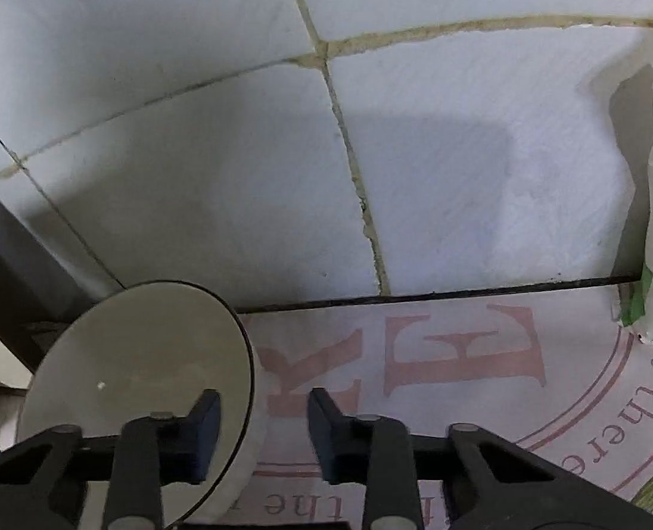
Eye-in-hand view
Pixel [443, 254] is at a depth of 8.7 inches.
From where the picture was taken, pixel [59, 226] is about 8.7 inches away.
Taking depth into account, pixel [28, 156] and pixel [623, 183] are 11.5 inches apart.
The estimated depth of pixel [487, 152] from the camera is 7.0 inches.
Along the camera's viewing axis, pixel [623, 183] is 6.9 inches out.
Seen from the camera, pixel [120, 359] lies at a depth of 6.9 inches.
